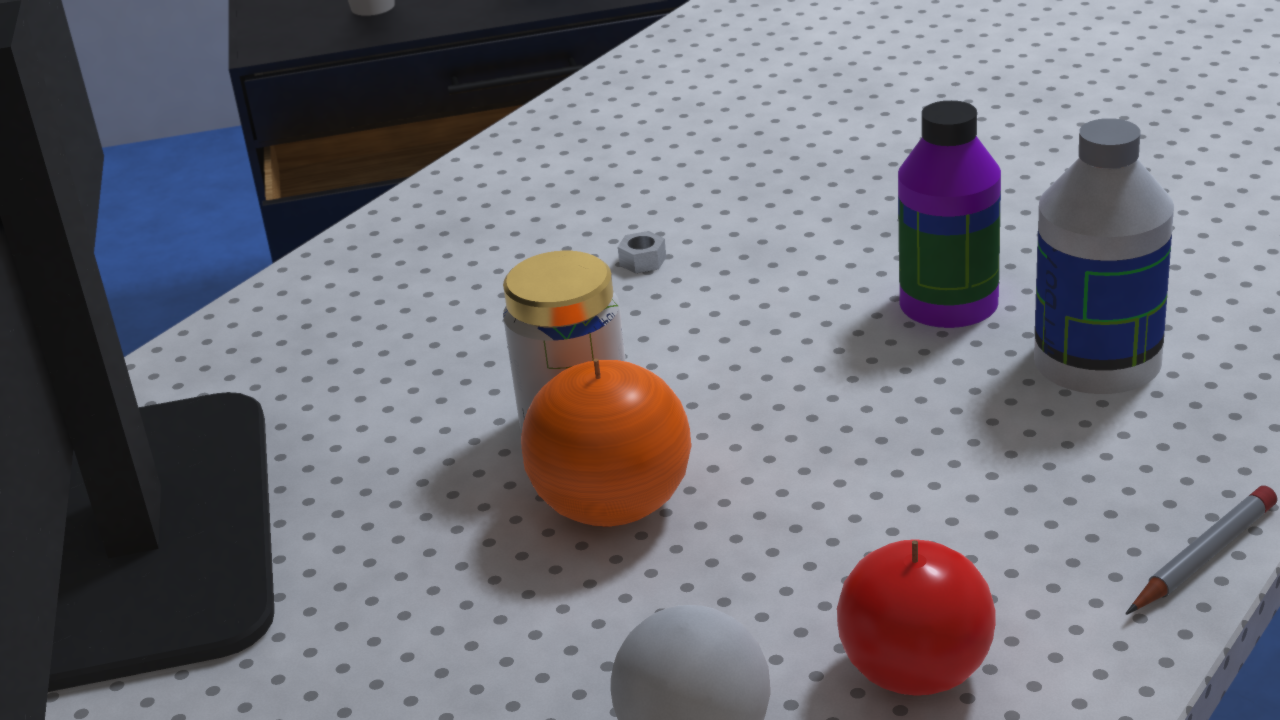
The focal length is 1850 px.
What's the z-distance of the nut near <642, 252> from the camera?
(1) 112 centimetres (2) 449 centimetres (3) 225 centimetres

(1) 112 centimetres

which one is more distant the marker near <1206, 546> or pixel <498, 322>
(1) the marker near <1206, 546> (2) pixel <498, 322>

(2) pixel <498, 322>

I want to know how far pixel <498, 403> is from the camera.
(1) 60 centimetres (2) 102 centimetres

(2) 102 centimetres

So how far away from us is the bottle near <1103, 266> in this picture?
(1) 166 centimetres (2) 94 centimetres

(2) 94 centimetres

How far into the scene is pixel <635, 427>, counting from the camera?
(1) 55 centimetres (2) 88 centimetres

(2) 88 centimetres

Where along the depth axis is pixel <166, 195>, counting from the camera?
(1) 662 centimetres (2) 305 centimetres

(2) 305 centimetres

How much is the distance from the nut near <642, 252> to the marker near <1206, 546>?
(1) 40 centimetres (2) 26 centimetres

(1) 40 centimetres

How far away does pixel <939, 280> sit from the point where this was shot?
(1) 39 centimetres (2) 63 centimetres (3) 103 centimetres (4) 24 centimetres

(3) 103 centimetres

